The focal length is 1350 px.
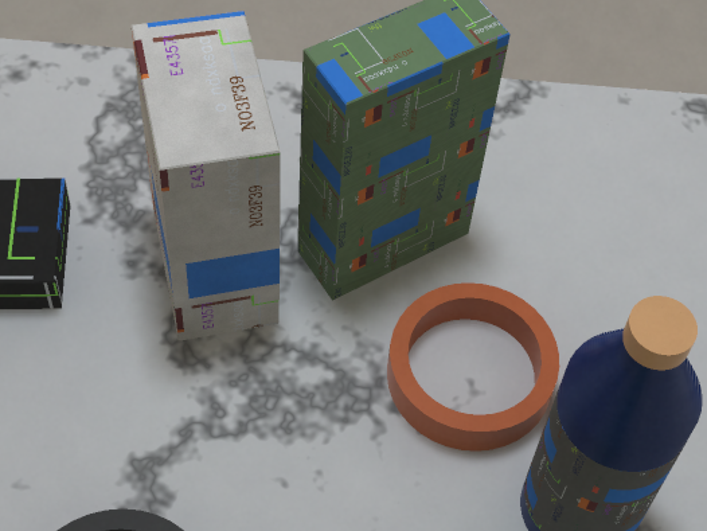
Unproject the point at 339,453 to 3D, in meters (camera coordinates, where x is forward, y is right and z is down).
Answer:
(0.752, -0.008, 0.104)

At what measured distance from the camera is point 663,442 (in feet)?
1.999

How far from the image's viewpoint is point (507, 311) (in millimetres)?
784

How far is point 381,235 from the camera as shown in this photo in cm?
77.8

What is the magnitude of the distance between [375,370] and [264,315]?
0.236ft

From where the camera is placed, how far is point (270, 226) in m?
0.711

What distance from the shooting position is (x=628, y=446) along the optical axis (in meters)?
0.609

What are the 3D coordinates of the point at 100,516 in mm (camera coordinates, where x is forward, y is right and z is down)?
(699, -130, 129)

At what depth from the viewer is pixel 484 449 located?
2.480 ft

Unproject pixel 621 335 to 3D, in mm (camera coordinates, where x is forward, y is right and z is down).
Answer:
(604, 121, 31)

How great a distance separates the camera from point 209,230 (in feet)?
2.301

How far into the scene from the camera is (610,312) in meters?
0.812

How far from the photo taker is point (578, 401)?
0.617m
